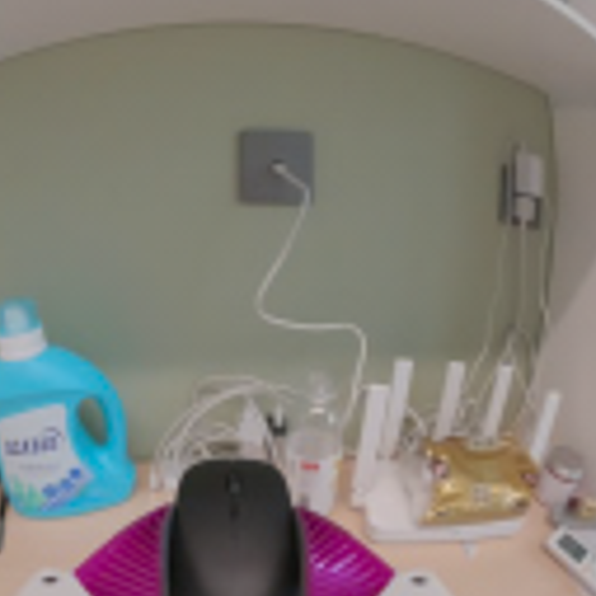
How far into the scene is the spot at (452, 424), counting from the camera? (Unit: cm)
51.7 cm.

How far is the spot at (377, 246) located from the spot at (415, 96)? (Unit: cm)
21.6 cm.

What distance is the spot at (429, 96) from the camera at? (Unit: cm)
48.7 cm.

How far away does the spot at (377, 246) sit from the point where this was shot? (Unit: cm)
52.5 cm.

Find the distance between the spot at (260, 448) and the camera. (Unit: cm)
48.5 cm.

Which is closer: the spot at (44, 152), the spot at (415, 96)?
The spot at (44, 152).

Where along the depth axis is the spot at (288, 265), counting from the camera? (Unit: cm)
51.0 cm.

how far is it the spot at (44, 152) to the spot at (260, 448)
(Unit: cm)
46.5 cm.

